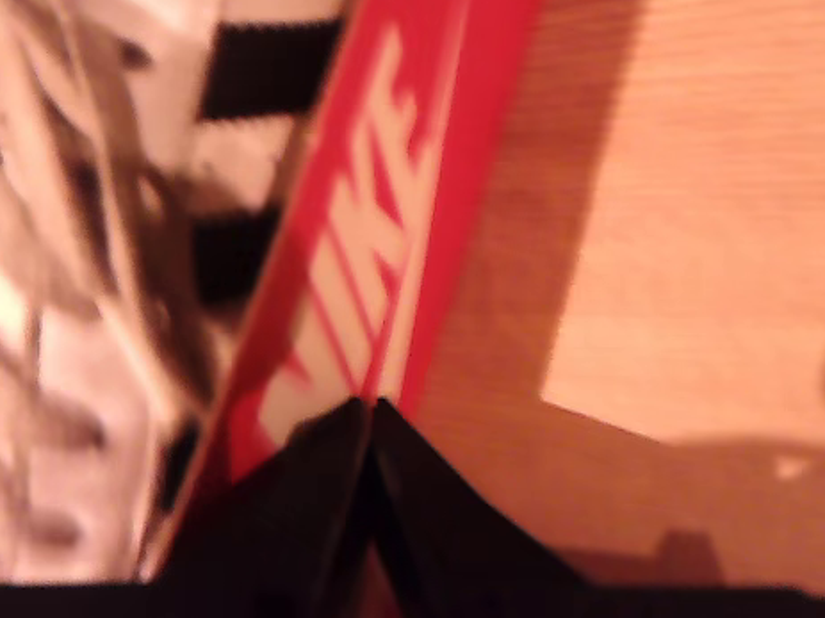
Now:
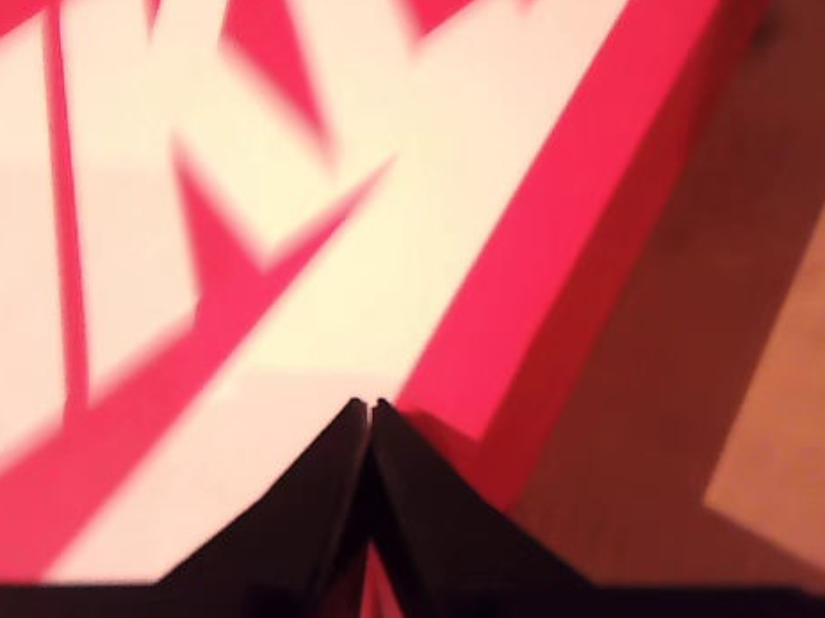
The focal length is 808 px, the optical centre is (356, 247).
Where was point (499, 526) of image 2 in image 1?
on the gripper
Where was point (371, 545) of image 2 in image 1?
on the gripper
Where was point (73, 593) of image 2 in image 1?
on the gripper
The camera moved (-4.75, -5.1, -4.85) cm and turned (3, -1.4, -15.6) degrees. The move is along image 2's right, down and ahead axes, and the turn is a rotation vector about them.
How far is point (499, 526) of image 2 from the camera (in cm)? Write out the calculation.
Match in image 1: it moves with the camera, so can't triangulate
Depth ≈ 8.9 cm
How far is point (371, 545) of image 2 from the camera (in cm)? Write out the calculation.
Match in image 1: it moves with the camera, so can't triangulate
Depth ≈ 11.6 cm
